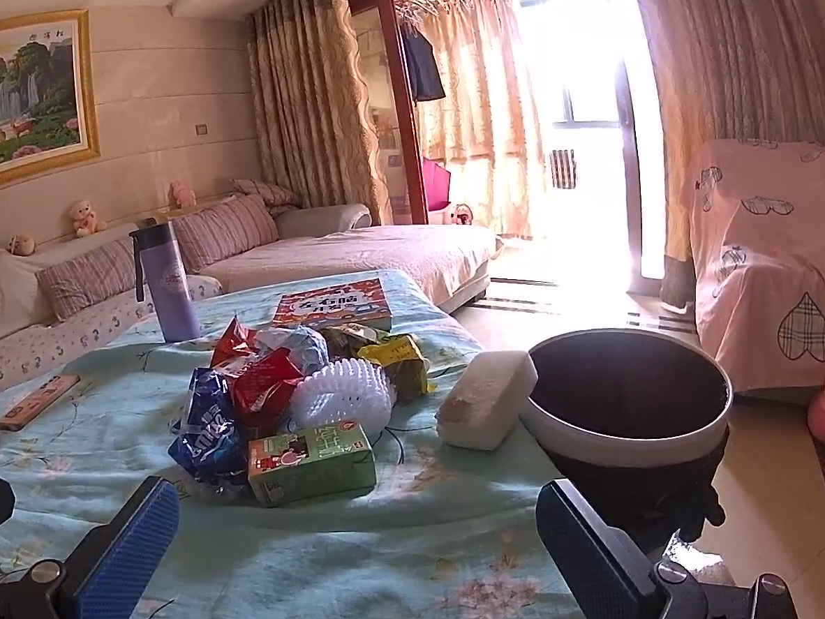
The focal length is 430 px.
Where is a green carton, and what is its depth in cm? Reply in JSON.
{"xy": [311, 471], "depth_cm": 28.2}
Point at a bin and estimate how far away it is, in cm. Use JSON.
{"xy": [629, 415], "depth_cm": 39.1}
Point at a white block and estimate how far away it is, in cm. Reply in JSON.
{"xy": [486, 401], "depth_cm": 29.0}
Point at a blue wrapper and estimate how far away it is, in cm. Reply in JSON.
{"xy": [206, 436], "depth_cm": 29.3}
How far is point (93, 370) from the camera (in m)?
0.614
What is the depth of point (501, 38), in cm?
276.3
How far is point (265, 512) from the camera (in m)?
0.273
